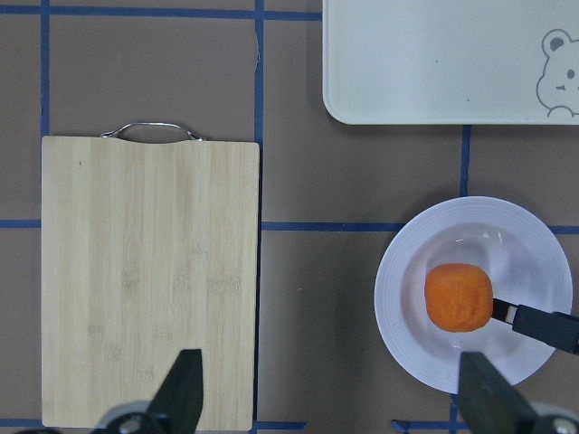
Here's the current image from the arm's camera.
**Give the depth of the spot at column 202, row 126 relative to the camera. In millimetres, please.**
Approximately 478 mm.

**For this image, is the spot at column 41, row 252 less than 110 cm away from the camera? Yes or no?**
yes

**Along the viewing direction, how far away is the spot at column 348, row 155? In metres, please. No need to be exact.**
About 0.48 m.

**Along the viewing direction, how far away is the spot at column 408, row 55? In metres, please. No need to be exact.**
Its depth is about 0.48 m.

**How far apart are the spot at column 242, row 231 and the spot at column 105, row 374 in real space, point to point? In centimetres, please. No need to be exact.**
roughly 23 cm

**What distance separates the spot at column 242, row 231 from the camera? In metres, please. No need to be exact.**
Its depth is about 0.47 m.

